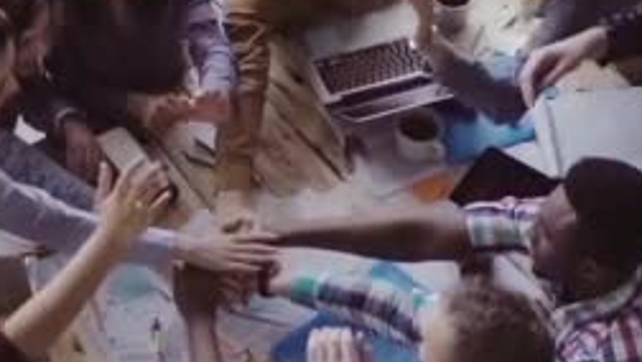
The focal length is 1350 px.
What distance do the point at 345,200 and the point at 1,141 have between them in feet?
2.04

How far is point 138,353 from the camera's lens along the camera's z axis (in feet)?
7.26

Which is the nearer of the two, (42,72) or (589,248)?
(589,248)

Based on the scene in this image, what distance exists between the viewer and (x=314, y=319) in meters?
2.26

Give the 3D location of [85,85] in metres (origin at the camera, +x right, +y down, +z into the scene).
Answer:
(-0.48, -0.19, 2.76)

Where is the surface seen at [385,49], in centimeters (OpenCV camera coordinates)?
(13, -26, 266)

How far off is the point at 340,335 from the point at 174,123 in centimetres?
67

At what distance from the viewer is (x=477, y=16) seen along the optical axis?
2805 millimetres

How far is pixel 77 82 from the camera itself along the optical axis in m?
2.76

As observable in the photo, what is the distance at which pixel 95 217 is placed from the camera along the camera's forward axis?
2.31m

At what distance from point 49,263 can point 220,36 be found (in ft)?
2.23

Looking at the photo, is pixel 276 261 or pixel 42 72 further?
pixel 42 72

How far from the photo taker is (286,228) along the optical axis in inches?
92.1

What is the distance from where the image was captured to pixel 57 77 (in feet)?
8.97

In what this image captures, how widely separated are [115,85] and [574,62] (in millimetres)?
941

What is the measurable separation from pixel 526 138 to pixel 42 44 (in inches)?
36.7

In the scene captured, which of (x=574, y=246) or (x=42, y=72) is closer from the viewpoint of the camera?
(x=574, y=246)

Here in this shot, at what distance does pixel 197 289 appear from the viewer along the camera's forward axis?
2217 millimetres

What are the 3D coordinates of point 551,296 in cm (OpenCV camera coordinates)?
(39, 20, 228)

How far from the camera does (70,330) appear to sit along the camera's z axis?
7.33 ft
